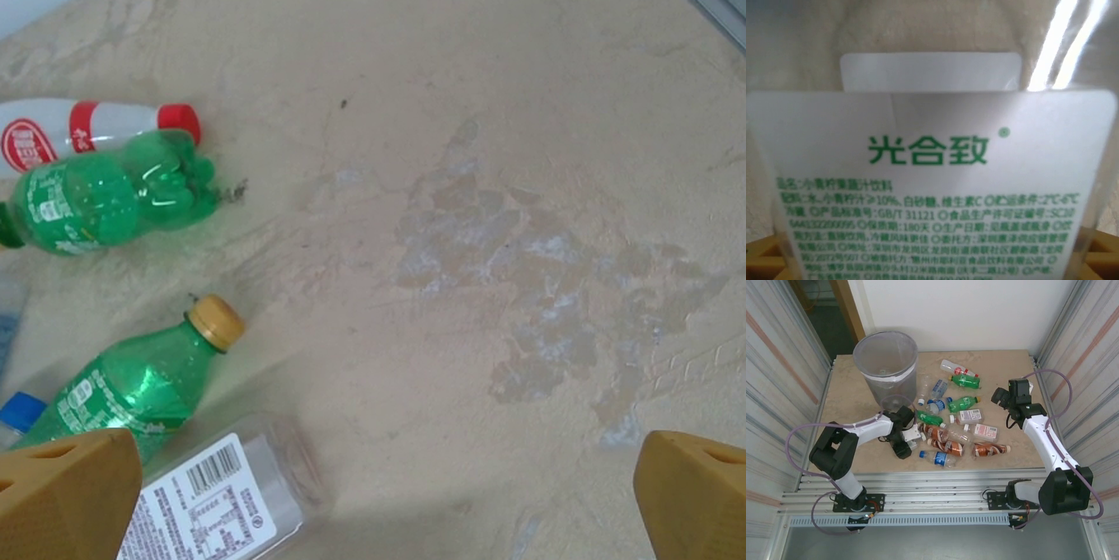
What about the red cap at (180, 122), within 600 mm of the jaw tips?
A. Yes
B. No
A

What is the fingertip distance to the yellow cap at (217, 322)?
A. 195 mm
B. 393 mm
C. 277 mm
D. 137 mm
A

